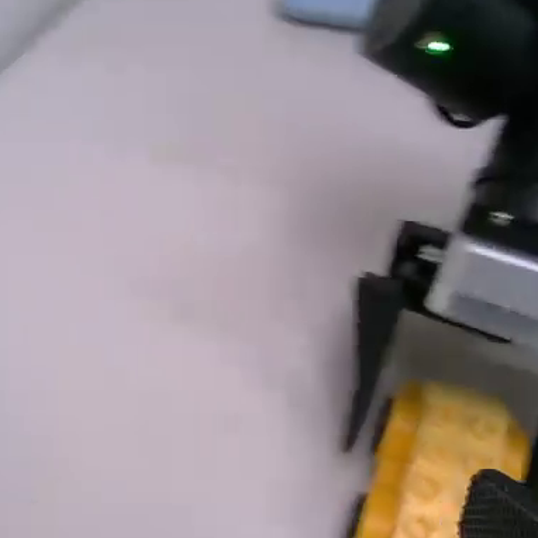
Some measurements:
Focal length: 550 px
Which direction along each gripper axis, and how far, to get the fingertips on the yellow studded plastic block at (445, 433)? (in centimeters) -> right by 10 cm; down by 7 cm; forward by 11 cm
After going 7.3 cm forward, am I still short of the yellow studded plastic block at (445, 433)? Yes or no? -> yes
